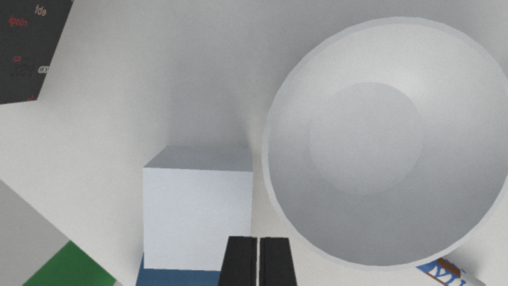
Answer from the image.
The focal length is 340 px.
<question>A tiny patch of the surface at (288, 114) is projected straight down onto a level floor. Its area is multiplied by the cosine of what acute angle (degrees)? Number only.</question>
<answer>53</answer>
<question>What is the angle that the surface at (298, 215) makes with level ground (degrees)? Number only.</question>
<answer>64</answer>
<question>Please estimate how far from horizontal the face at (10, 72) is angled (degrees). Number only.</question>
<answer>90</answer>
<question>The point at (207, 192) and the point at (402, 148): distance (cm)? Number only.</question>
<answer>12</answer>
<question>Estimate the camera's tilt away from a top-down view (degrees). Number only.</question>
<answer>11</answer>
